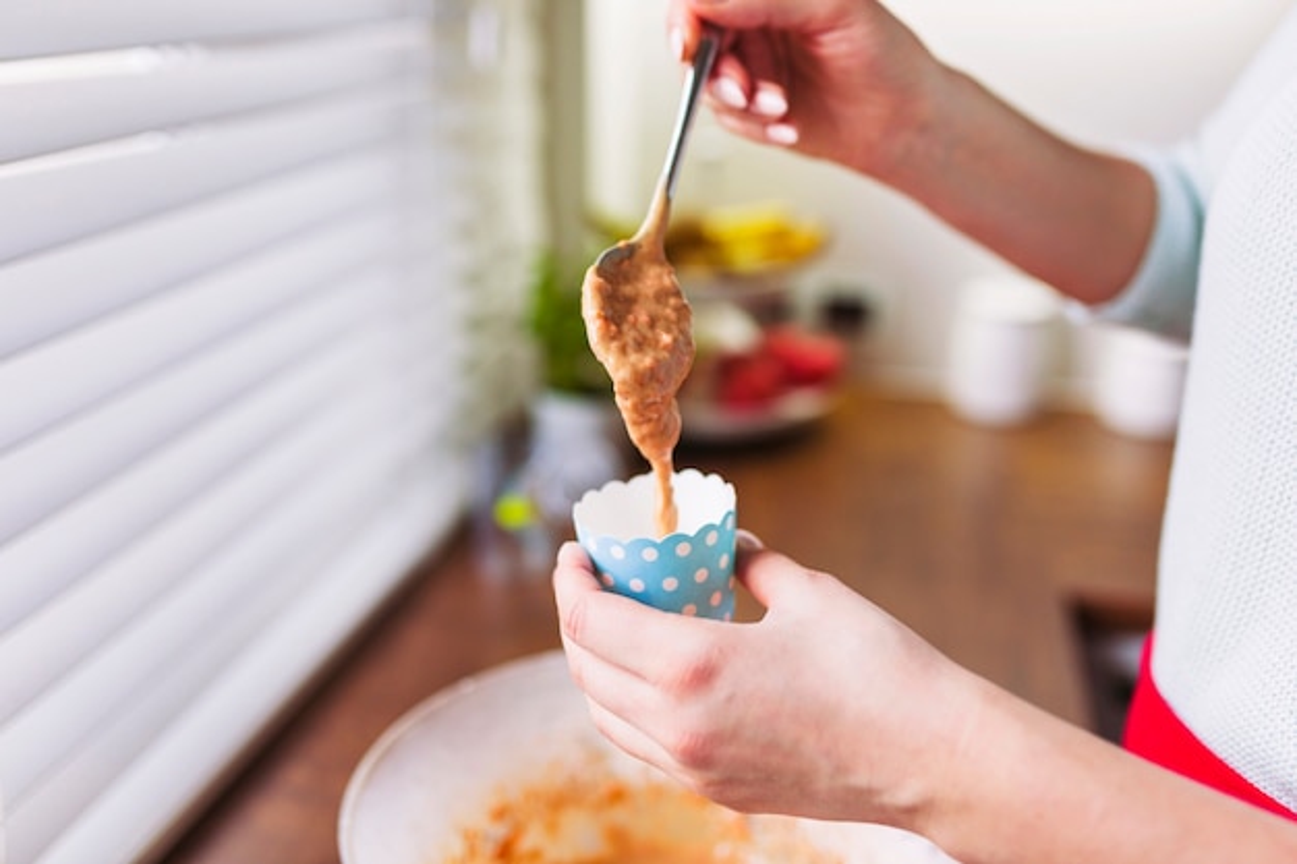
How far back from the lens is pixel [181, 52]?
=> roughly 86.6 centimetres
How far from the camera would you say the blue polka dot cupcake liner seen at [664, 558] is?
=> roughly 72.7 centimetres
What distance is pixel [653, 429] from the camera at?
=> roughly 74.7 centimetres
